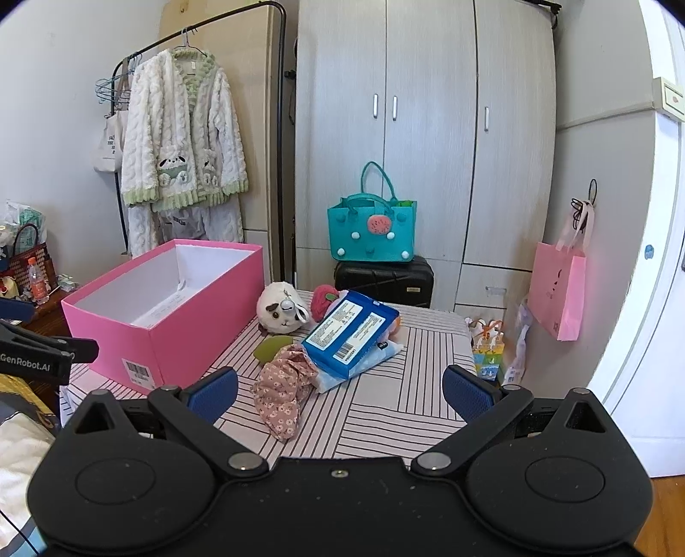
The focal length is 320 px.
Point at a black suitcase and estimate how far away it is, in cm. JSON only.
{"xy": [383, 279], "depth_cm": 104.6}
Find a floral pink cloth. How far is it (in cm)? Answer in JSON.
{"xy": [281, 392], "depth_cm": 30.0}
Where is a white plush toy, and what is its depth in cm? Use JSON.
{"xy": [281, 315], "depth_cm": 43.7}
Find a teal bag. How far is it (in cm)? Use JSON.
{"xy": [370, 232], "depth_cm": 102.4}
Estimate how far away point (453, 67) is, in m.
0.875
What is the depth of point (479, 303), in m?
1.251
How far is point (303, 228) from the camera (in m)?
1.247
